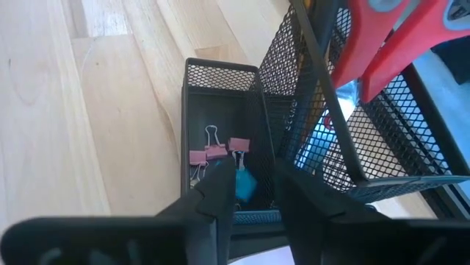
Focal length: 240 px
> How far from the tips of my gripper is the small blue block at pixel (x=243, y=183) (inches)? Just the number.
2.6
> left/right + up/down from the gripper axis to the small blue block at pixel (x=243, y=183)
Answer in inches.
left: 0.2, down: 1.5
